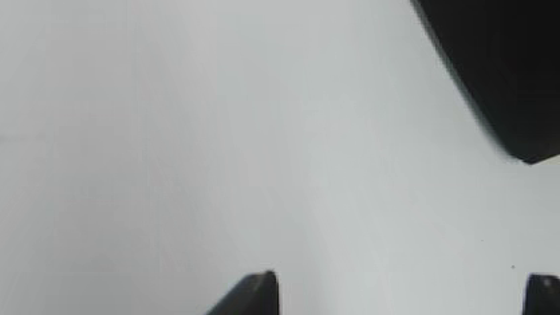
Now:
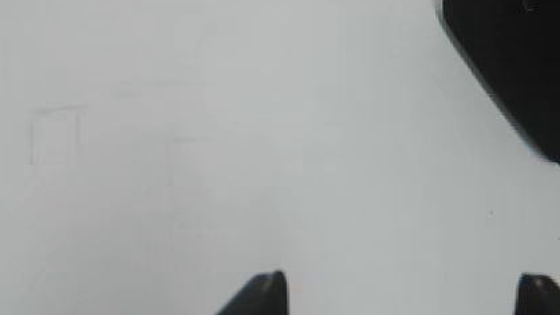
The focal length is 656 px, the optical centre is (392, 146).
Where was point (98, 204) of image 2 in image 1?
out of view
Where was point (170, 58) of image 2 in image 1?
out of view
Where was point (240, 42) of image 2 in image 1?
[20, 8]
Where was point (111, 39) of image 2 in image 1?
out of view
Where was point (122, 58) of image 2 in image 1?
out of view
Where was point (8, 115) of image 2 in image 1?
out of view
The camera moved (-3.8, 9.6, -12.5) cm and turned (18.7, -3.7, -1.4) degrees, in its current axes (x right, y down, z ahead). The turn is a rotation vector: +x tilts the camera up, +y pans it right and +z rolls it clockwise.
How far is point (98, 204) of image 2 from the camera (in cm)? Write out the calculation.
Match in image 1: out of view, so can't triangulate
Depth ~ 32.9 cm
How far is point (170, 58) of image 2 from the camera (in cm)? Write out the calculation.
Match in image 1: out of view, so can't triangulate
Depth ~ 39.1 cm
